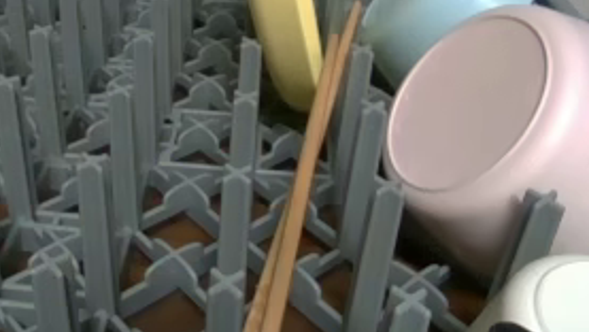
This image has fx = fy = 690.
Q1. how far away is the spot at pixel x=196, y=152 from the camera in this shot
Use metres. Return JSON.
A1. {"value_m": 0.392}

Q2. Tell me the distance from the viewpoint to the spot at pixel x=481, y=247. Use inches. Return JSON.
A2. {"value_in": 11.6}

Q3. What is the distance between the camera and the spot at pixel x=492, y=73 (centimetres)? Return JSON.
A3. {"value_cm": 29.3}

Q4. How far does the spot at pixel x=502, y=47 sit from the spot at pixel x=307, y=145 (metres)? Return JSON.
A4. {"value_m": 0.090}

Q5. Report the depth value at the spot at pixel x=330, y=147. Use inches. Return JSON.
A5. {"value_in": 15.0}

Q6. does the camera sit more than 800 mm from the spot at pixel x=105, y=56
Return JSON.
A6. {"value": false}

